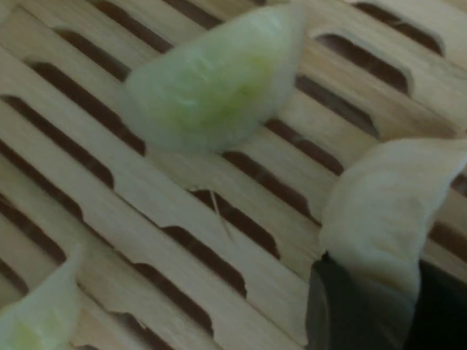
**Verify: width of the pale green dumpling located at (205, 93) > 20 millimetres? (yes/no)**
yes

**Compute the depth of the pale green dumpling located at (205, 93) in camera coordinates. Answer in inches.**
5.1 inches

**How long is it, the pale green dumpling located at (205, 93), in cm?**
5.3 centimetres

